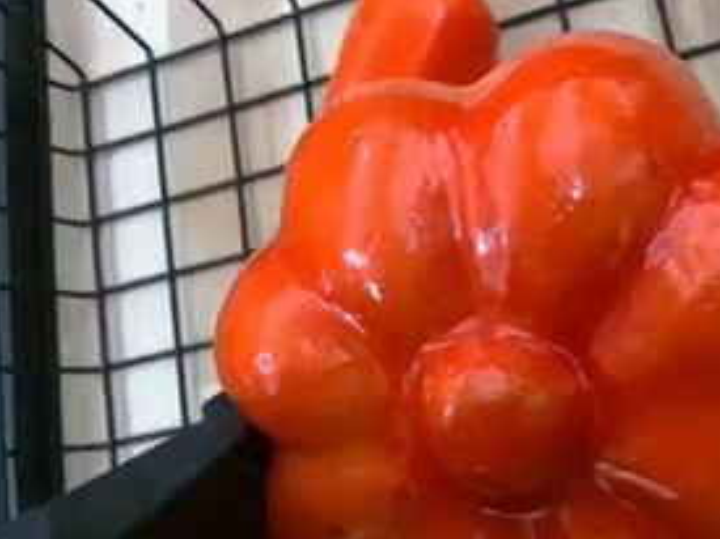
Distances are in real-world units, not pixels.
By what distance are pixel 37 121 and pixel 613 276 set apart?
0.28 meters

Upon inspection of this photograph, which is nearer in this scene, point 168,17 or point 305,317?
point 305,317

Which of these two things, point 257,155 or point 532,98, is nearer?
point 532,98

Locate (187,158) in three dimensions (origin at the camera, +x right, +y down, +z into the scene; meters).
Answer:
(-0.056, -0.037, 0.298)

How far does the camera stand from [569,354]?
84 mm

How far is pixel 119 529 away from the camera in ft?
0.24

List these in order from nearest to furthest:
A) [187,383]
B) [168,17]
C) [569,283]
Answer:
[569,283] → [187,383] → [168,17]

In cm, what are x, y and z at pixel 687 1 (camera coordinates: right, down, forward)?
(9.3, -7.7, 23.2)

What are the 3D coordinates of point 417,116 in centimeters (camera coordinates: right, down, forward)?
(0.7, -1.7, 9.2)

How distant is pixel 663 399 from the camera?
8.2cm

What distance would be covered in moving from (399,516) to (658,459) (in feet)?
0.09

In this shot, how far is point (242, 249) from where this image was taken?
11.09 inches

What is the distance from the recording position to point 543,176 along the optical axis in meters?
0.08

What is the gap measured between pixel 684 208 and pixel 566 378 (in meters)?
0.02

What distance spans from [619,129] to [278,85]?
217mm

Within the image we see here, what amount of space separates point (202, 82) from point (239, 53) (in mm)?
16

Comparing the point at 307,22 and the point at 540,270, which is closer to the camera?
the point at 540,270

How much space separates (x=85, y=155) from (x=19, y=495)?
116 mm

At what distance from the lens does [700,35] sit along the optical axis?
229 millimetres

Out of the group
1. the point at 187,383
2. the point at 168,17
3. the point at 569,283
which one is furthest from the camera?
the point at 168,17

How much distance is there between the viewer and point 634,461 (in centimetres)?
8.3

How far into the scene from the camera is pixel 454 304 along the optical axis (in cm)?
8.7

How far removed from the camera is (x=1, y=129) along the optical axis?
31.3cm
